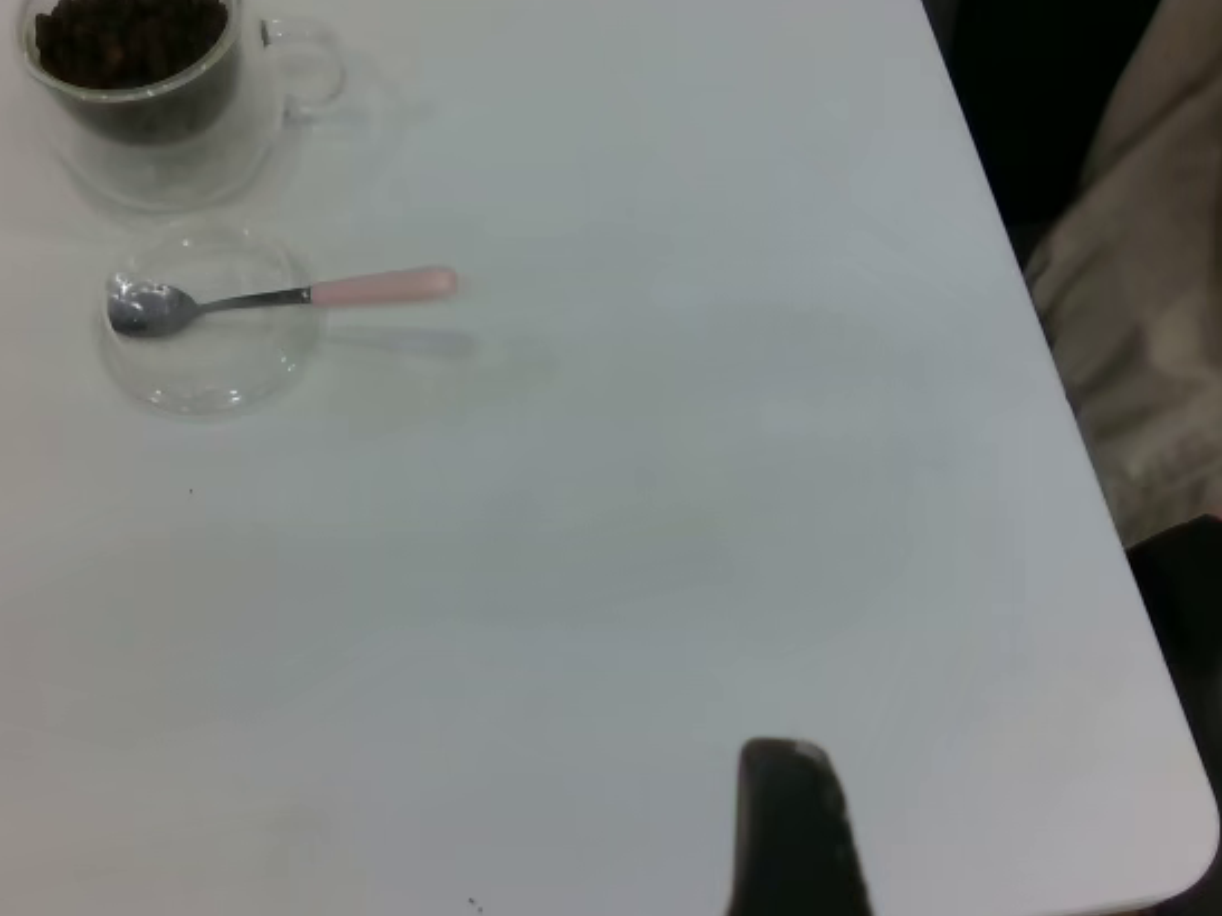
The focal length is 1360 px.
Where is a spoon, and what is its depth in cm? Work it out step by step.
Pixel: (139, 307)
Endpoints: (107, 311), (451, 292)
Size in the image = √((451 - 107)² + (311 - 292)²) = 345 px
True size ≈ 13.6 cm
Distance from the camera = focal length · true size / size in the image = 1360 · 13.6 / 345 = 53.6 cm
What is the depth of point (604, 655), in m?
0.48
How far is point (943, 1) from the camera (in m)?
0.96
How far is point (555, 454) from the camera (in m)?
0.52
